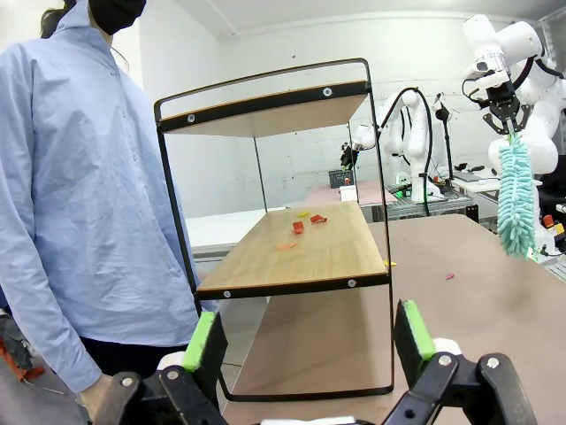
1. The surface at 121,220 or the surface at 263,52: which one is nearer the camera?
Going with the surface at 121,220.
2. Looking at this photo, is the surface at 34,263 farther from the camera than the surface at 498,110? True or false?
False.
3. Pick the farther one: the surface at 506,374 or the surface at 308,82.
Looks like the surface at 308,82.
